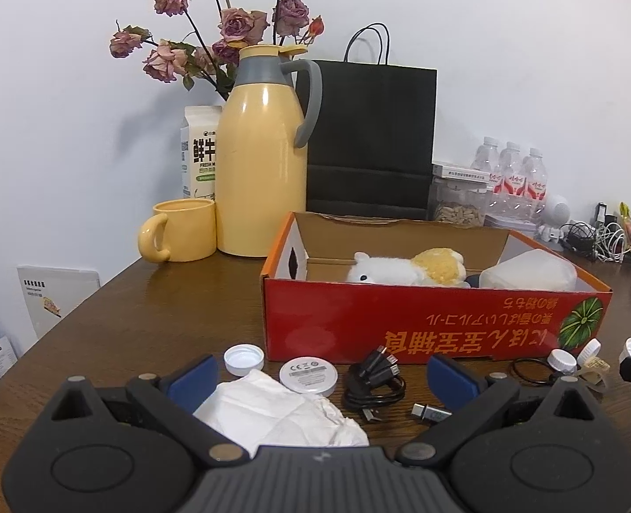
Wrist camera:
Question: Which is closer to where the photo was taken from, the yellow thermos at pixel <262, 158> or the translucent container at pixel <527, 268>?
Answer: the translucent container

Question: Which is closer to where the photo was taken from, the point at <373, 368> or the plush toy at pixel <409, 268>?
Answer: the point at <373, 368>

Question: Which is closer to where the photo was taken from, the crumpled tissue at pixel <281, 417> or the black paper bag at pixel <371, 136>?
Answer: the crumpled tissue

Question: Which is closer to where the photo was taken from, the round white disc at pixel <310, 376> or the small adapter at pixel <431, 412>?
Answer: the small adapter

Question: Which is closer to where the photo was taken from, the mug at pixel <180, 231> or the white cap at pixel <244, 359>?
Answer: the white cap

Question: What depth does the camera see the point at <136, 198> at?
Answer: 0.711 m

